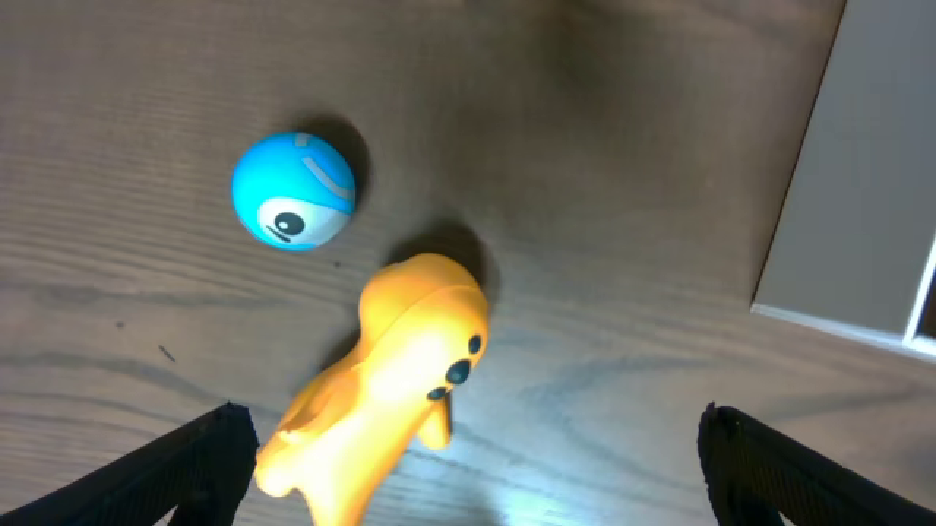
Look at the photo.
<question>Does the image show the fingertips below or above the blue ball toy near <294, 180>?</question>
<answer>below</answer>
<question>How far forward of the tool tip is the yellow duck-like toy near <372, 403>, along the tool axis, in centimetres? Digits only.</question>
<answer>9.0</answer>
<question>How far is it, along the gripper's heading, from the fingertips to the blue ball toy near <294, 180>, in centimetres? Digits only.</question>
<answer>13.9</answer>
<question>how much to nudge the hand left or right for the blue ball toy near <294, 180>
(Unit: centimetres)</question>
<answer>8.0 left</answer>
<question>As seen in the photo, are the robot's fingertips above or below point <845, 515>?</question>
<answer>above</answer>
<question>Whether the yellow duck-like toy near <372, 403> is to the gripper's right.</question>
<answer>nope</answer>
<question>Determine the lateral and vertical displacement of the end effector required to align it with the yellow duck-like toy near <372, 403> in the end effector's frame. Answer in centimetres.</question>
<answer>4.3 left and 7.6 down</answer>
